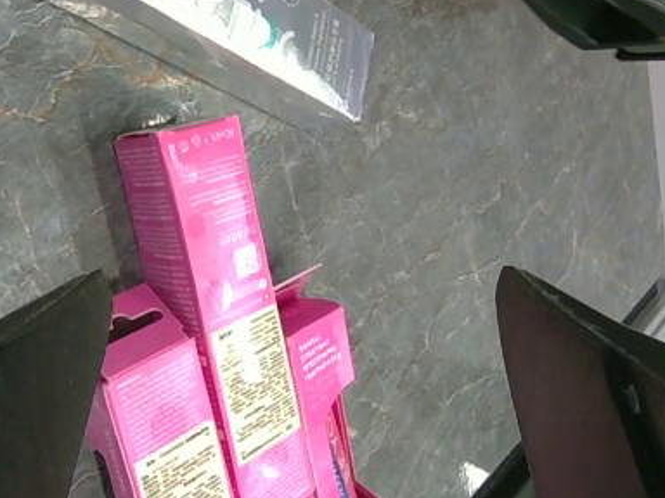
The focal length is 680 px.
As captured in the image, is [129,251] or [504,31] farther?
[504,31]

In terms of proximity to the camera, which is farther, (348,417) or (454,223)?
(454,223)

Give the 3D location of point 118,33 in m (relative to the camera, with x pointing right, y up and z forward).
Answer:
(-0.079, 0.079, 0.242)

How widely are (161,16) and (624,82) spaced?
56.6cm

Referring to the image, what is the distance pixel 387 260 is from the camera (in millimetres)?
379

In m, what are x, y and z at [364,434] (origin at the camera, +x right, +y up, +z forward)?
(0.017, -0.098, 0.368)

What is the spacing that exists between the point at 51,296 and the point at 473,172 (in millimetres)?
358

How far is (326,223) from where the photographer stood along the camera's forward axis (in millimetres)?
340

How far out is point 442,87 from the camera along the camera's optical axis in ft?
1.37

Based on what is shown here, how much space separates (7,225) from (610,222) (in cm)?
55.6

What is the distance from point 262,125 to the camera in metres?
0.30

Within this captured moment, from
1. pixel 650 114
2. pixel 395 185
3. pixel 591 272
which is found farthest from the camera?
pixel 650 114

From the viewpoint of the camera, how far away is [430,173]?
1.341ft

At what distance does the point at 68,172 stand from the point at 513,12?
0.37 m

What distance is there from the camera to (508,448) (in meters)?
0.49

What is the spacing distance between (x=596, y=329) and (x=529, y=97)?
43.4 cm

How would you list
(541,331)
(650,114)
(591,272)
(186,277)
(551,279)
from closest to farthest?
(541,331) < (186,277) < (551,279) < (591,272) < (650,114)

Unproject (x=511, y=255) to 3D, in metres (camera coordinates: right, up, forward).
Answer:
(0.128, -0.004, 0.490)

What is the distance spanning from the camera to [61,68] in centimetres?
23.1

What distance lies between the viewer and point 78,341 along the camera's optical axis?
13.0cm

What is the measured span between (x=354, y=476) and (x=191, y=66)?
0.671ft

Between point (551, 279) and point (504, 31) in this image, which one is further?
point (551, 279)

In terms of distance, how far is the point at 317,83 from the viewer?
0.904 feet
